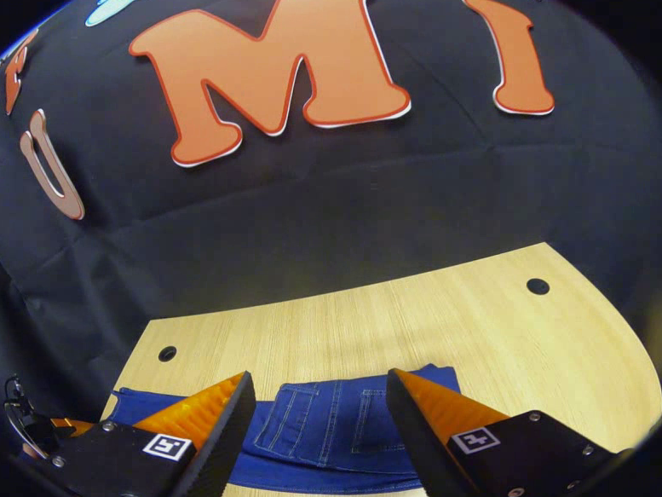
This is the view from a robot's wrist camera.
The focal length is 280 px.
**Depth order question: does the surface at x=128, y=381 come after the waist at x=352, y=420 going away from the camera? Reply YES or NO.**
YES

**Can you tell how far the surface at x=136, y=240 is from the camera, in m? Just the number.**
0.447

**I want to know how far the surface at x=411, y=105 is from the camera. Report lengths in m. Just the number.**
0.328

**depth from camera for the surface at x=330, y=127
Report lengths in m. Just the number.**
0.346

